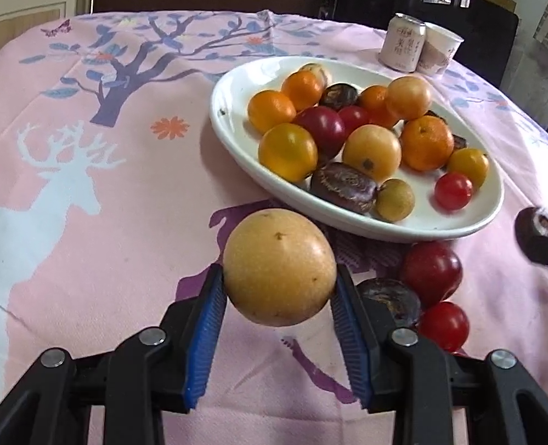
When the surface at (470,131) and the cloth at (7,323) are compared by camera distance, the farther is the surface at (470,131).
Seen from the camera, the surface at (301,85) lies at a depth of 28.2 cm.
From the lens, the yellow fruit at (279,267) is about 10.1 cm away.
